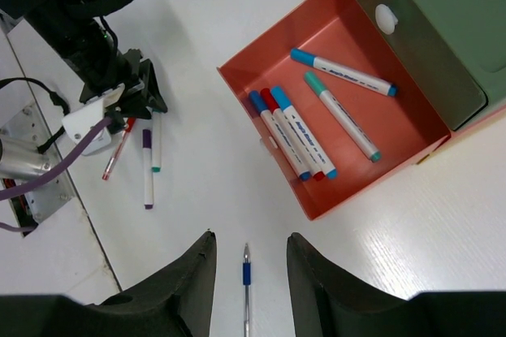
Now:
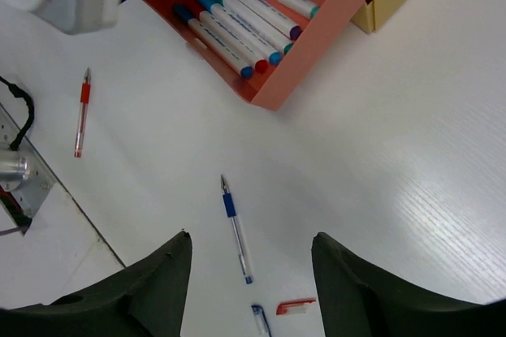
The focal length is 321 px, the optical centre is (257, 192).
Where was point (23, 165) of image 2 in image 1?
[46, 169]
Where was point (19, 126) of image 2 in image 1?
[51, 131]
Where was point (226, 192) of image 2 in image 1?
[246, 261]
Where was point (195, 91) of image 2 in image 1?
[240, 158]
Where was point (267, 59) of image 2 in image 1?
[326, 173]
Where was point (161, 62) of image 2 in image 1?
[213, 121]
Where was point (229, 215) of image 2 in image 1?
[244, 283]
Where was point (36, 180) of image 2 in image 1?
[54, 188]
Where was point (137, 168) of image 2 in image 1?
[164, 210]
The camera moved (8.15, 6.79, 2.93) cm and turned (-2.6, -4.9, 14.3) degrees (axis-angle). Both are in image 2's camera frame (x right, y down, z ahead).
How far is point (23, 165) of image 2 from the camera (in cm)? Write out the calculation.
Same point in image 1: (46, 169)
Lens distortion: small
With the camera's turn undone = (46, 169) rotated by (2.6, 4.9, -14.3) degrees = (82, 203)
Shift in x = 82 − 23 = 59 px
Pixels from centre = 82 − 257 = -175 px
Depth = (focal length × move right − pixels from centre × move ahead) / shift = (321 × 8.15 − (-175) × 2.93) / 59 = (2616.15 − (-512.75)) / 59 = 3128.9 / 59 = 53.0 cm
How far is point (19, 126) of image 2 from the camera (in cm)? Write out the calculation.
Same point in image 1: (51, 131)
Lens distortion: small
With the camera's turn undone = (51, 131) rotated by (2.6, 4.9, -14.3) degrees = (77, 167)
Shift in x = 77 − 19 = 58 px
Pixels from centre = 77 − 257 = -180 px
Depth = (focal length × move right − pixels from centre × move ahead) / shift = (321 × 8.15 − (-180) × 2.93) / 58 = (2616.15 − (-527.4)) / 58 = 3143.55 / 58 = 54.2 cm
